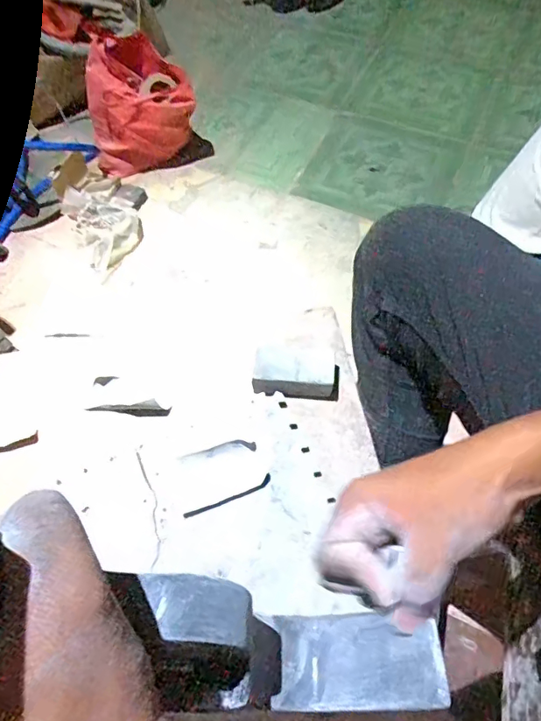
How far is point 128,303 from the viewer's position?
1.17 metres

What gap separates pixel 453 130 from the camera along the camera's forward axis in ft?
4.57

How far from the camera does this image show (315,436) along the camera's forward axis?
0.57 m

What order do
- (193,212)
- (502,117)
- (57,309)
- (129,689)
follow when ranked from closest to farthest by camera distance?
(129,689), (57,309), (193,212), (502,117)

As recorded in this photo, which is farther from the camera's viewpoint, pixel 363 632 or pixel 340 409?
pixel 340 409

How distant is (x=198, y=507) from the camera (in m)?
0.53

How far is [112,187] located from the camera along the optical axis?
4.261 ft

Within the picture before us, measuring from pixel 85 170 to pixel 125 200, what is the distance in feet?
0.38

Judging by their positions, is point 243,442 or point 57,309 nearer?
point 243,442

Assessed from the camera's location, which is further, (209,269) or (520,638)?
(209,269)

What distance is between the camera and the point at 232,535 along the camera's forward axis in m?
0.52

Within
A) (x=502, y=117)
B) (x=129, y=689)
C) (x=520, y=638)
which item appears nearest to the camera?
(x=129, y=689)

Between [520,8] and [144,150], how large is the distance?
129.7cm

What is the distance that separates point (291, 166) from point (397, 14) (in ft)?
2.76

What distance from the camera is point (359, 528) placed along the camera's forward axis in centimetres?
28.1

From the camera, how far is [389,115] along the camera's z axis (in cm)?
140.9

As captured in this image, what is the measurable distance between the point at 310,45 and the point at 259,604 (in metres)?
1.73

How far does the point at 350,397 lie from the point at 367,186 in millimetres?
889

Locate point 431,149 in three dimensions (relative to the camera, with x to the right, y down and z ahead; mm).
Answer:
(420, -552, 1336)

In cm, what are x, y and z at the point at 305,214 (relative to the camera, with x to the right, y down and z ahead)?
(8.3, -34.9, 122.4)

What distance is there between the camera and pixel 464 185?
1.31 m

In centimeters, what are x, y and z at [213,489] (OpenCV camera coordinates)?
(-6.0, 13.5, 53.5)

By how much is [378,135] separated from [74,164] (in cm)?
78.2
